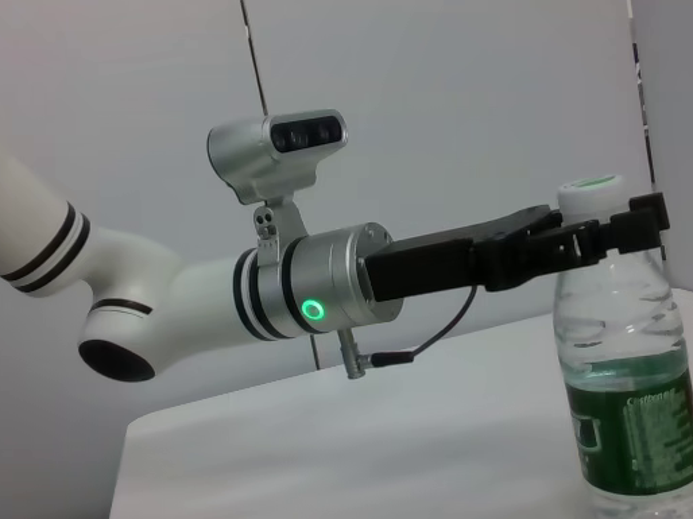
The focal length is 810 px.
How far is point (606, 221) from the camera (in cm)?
39.7
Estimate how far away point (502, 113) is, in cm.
86.5
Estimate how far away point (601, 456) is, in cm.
40.7
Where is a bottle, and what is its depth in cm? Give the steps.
Location: (619, 329)
Opposite edges: (570, 410), (690, 390)
Apparent size = √((690 − 570)² + (410 − 390)²) = 122 px
Physical size ≈ 5.8 cm
Depth = focal length × physical size / apparent size = 810 × 5.8 / 122 = 38.5 cm
